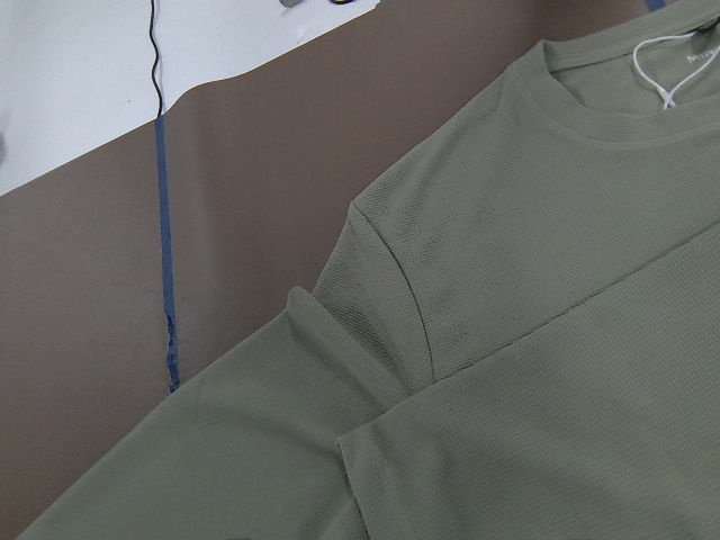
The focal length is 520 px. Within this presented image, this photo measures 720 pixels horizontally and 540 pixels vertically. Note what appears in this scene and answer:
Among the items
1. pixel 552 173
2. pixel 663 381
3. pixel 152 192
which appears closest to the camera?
pixel 663 381

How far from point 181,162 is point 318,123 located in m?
0.134

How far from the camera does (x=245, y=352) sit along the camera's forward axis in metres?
0.372

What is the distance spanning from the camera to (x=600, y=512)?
258 millimetres

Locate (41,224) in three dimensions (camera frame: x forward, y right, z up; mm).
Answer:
(505, -312, 43)

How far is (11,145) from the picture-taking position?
0.765 meters

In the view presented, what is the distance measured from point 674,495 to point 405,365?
0.153 meters

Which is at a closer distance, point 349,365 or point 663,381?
point 663,381

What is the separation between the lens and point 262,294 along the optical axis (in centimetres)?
38.3

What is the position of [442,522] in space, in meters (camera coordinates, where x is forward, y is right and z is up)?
(0.289, 0.045, -0.142)

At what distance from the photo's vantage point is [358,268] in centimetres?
36.0

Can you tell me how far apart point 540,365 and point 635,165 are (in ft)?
0.434

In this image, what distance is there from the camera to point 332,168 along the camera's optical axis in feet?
1.295

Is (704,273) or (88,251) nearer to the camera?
(704,273)

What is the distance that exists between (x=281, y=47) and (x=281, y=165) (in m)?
0.263

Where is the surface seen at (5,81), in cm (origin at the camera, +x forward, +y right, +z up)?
(83.0, -57.2, 30.0)

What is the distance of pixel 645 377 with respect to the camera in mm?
272

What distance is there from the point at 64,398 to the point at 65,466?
0.053 meters

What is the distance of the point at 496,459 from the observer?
0.286m

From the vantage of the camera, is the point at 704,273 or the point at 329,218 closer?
the point at 704,273

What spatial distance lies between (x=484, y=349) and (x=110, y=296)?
315 mm

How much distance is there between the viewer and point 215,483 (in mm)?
348

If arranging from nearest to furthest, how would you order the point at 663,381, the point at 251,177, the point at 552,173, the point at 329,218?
the point at 663,381 < the point at 552,173 < the point at 329,218 < the point at 251,177
